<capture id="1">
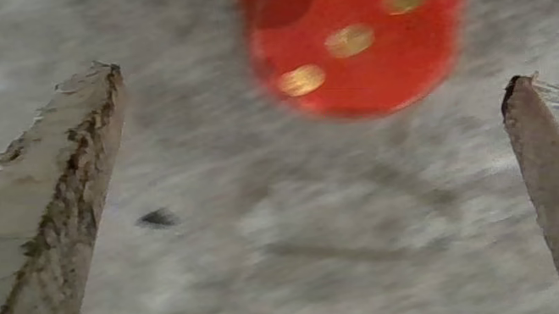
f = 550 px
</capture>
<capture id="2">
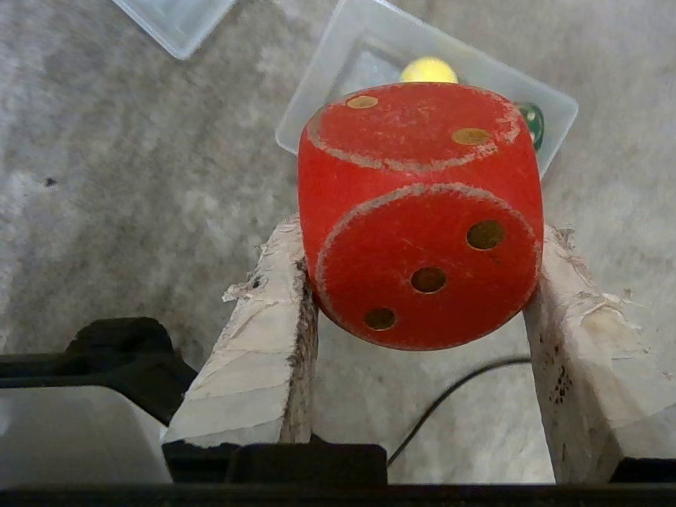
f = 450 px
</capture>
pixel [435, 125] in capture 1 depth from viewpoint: 7.5 inches
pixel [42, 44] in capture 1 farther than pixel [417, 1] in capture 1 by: 3.0 inches
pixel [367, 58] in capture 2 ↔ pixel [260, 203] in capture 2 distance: 8.4 inches
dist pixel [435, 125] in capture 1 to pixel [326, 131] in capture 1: 1.5 inches
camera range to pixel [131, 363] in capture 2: 14.8 inches
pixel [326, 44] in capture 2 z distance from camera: 20.9 inches
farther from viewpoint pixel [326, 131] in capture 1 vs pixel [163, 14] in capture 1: pixel [326, 131] in capture 1
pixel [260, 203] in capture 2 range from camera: 22.1 inches
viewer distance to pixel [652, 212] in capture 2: 19.5 inches
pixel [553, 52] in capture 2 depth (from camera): 19.5 inches
